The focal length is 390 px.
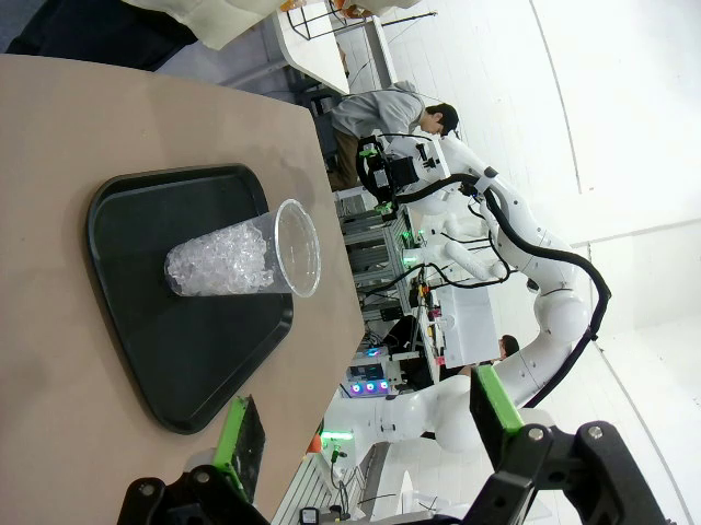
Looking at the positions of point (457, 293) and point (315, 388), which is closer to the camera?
point (315, 388)

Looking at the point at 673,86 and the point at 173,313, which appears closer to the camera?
the point at 173,313

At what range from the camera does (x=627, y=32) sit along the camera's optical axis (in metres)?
2.823

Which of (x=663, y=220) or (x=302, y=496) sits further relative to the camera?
(x=663, y=220)

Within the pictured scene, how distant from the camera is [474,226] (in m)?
3.333

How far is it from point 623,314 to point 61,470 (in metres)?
4.880

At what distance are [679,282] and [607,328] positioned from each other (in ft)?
3.531

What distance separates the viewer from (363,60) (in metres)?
3.533

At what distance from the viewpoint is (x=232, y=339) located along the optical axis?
488 millimetres

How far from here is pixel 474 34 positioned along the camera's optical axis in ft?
10.965

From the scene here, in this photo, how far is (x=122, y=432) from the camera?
295 mm

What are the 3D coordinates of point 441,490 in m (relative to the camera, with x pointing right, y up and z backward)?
(0.662, -1.655, -2.815)

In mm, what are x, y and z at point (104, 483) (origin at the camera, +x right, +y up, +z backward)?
(-219, -173, -259)

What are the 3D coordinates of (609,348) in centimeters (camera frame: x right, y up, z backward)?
(282.7, -73.6, -381.2)

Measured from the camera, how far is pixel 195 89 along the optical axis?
0.463m

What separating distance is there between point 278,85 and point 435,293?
2.198m

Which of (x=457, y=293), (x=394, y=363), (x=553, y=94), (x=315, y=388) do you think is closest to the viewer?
(x=315, y=388)

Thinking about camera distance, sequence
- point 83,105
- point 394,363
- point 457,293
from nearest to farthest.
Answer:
point 83,105 → point 457,293 → point 394,363

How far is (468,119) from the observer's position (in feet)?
12.143

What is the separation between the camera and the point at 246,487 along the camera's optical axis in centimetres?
11.0

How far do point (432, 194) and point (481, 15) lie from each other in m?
3.664

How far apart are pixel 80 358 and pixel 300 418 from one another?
421 mm

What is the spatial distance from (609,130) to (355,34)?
2774 mm
